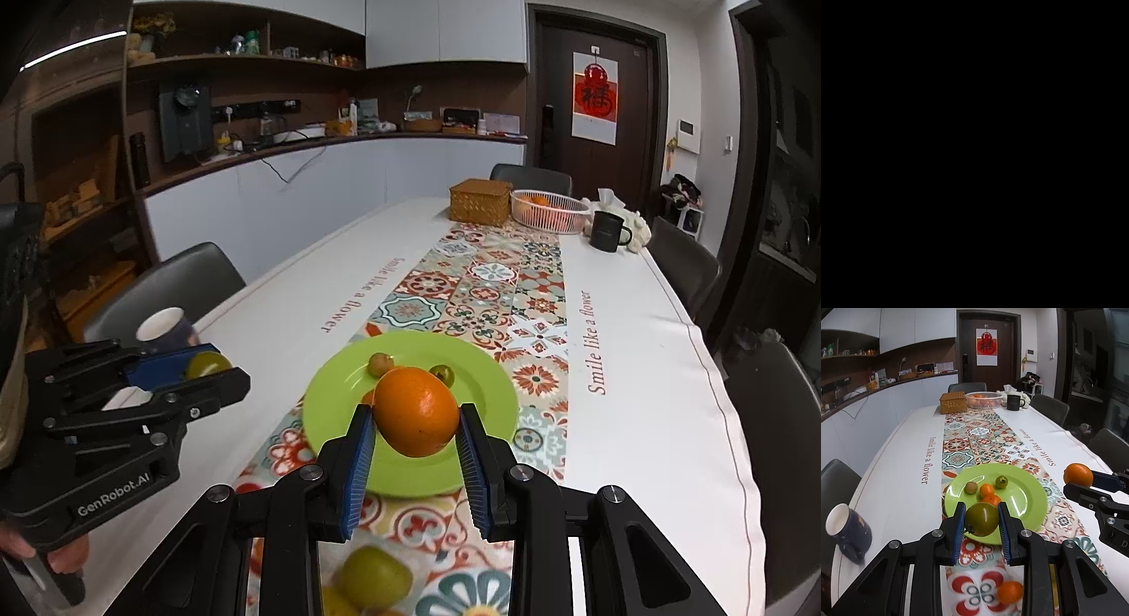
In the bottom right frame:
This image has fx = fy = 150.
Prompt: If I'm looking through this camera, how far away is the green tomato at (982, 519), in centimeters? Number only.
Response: 9.8

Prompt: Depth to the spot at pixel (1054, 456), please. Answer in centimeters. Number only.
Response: 43.9

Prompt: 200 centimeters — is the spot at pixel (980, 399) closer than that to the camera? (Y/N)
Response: Y

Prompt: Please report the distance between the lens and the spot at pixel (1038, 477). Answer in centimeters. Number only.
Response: 36.3

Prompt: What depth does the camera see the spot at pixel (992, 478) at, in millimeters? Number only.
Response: 355

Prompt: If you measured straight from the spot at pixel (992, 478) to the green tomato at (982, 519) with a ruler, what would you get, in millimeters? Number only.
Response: 260

